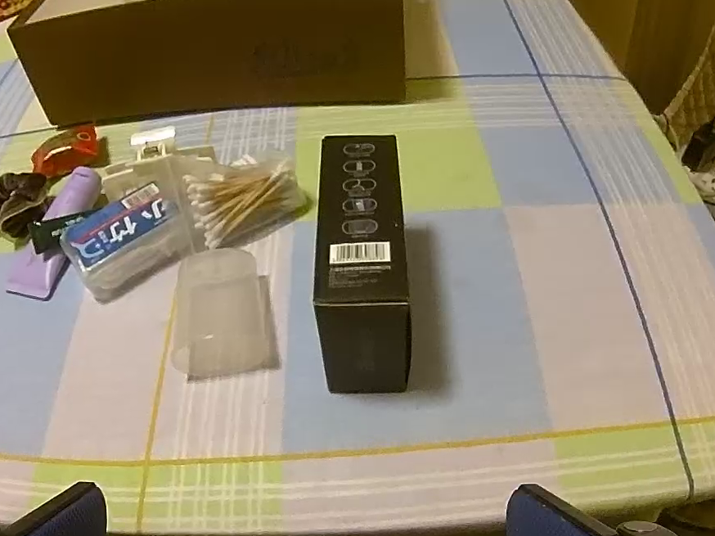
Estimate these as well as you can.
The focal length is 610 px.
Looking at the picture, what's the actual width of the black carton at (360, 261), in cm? Best guess: 4.2 centimeters.
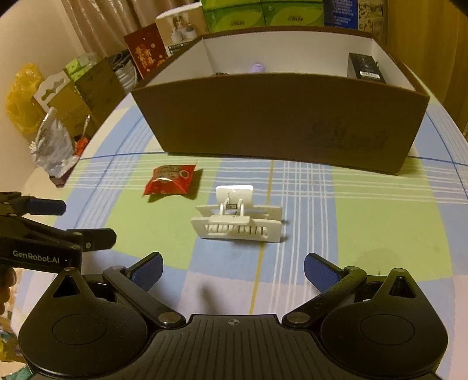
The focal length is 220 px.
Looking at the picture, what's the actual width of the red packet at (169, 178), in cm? Best guess: 3.6 centimeters.
